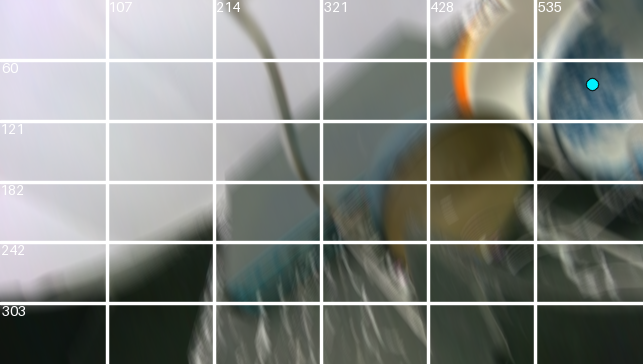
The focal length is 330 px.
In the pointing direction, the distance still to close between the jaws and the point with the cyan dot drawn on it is 13.0cm.
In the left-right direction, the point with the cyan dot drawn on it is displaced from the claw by 20.8cm right.
